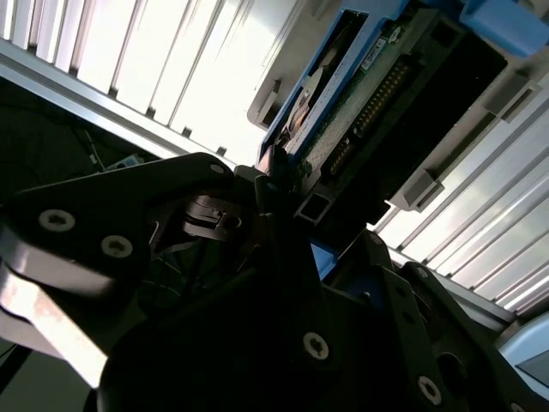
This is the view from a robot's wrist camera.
Prompt: Given 6cm, is the disk at (377, 95) nearer the camera than that?
Response: No

Prompt: Say the depth of the spot at pixel (381, 113).
Response: 10.0cm

Prompt: If I'm looking through this camera, how far away is the spot at pixel (57, 160)?
Response: 131.6cm

Prompt: which one closer to camera, the spot at pixel (126, 248) or the spot at pixel (486, 293)?
Response: The spot at pixel (126, 248)

